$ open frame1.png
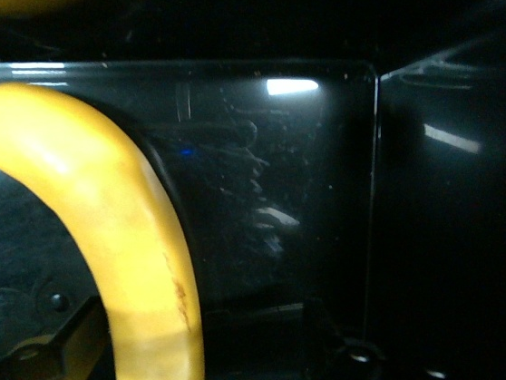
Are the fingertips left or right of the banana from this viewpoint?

right

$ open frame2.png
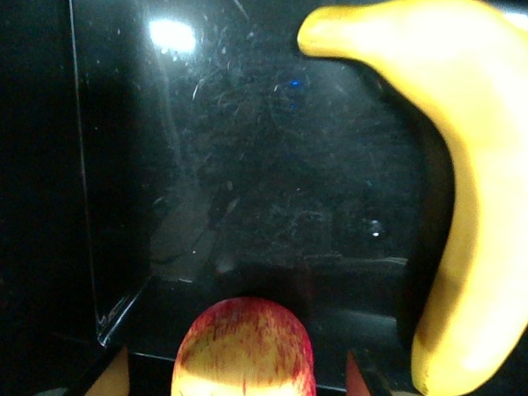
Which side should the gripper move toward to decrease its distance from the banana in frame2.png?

right

